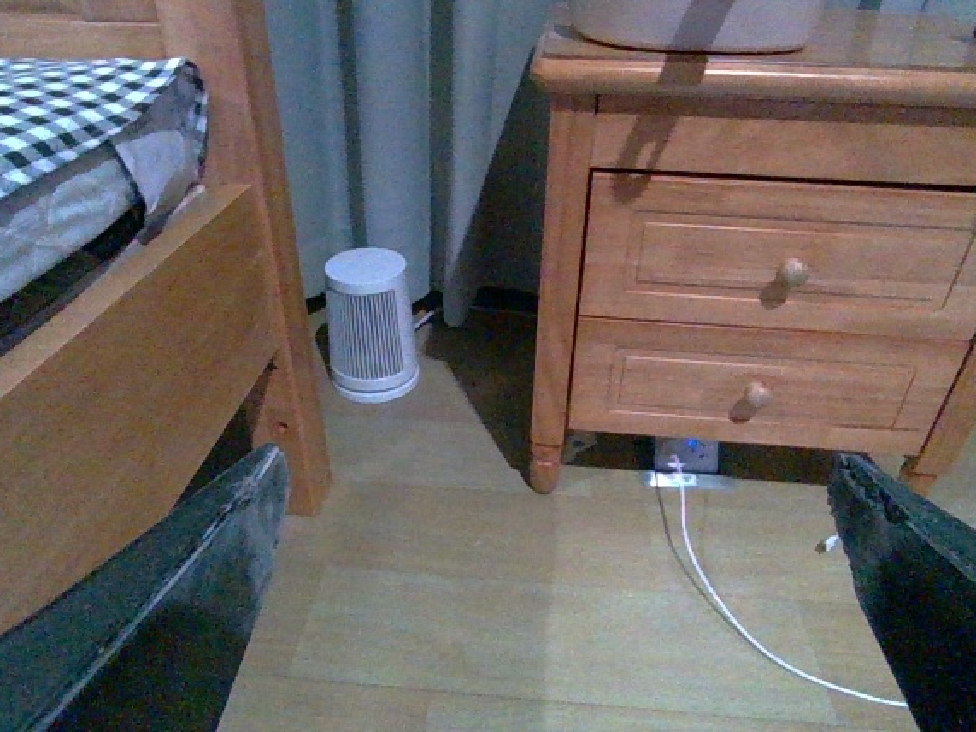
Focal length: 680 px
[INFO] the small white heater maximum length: 214 mm
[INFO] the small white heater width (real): 111 mm
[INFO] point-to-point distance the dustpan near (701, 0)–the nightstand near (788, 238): 223 mm
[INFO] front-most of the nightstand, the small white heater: The nightstand
